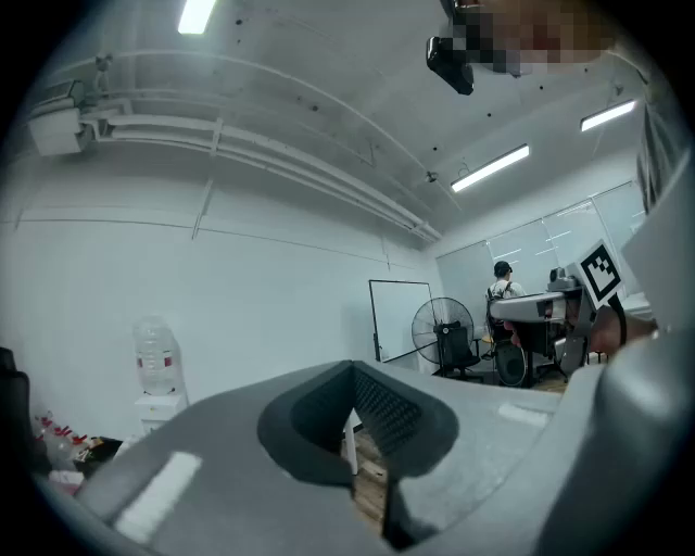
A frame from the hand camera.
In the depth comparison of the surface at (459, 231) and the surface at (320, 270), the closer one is the surface at (320, 270).
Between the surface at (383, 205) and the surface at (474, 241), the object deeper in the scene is the surface at (474, 241).
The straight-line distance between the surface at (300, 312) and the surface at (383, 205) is 1.65 m.
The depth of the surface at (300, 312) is 1.46 m.
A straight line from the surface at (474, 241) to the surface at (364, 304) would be 2.43 m long.
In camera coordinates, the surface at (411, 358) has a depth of 2.21 m.
